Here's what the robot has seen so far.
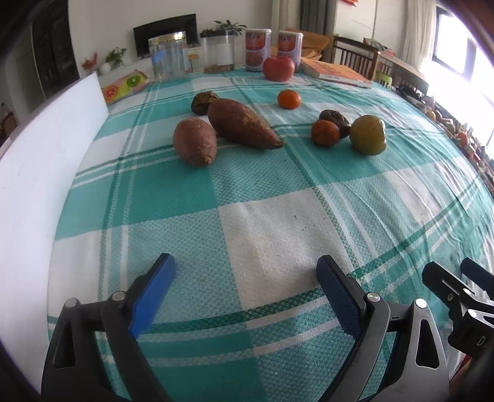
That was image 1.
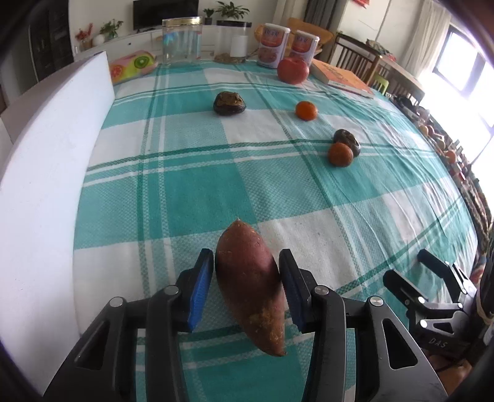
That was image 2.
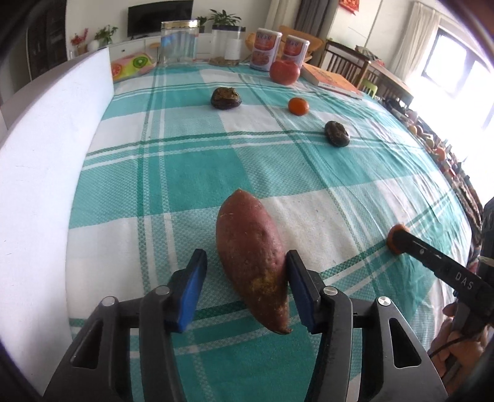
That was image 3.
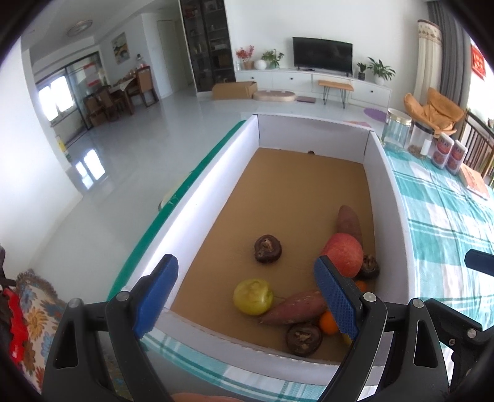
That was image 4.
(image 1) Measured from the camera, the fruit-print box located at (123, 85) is 30.7 cm away.
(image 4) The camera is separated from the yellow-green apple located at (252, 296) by 20.5 cm.
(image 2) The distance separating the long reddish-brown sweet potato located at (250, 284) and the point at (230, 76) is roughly 37.8 cm.
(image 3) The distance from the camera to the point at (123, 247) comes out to 11.8 cm.
